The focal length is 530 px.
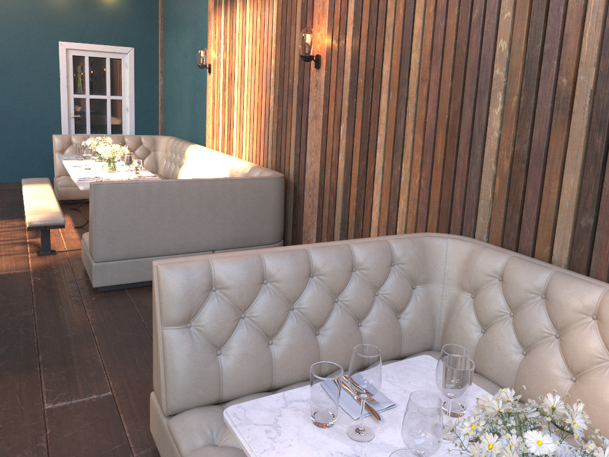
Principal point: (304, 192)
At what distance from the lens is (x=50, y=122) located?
8.38m

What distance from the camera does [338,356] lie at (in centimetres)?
245

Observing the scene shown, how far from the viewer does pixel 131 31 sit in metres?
8.70

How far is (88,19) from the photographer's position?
8363 millimetres

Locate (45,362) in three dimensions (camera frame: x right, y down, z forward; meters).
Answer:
(-1.48, 0.97, 3.00)

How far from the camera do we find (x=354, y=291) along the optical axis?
8.28ft

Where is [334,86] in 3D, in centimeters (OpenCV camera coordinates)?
(24, -83, 413)

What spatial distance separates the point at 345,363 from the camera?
248 cm

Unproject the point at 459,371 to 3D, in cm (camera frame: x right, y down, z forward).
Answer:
(41, 47, 138)

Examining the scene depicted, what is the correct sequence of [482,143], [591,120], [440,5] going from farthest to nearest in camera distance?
[440,5] → [482,143] → [591,120]

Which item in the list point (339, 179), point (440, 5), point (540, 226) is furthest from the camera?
point (339, 179)

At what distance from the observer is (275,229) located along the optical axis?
15.4 ft

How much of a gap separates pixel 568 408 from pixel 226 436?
1.27m

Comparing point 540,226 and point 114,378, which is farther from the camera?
point 114,378

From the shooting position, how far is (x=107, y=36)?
8546mm

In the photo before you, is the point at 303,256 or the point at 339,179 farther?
the point at 339,179

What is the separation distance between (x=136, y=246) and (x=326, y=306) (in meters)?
2.17

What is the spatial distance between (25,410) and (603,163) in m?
2.92

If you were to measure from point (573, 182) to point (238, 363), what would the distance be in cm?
169

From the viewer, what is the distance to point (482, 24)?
111 inches

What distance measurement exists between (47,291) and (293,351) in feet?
8.34

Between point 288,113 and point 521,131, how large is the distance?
2567mm

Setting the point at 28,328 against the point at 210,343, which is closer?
the point at 210,343
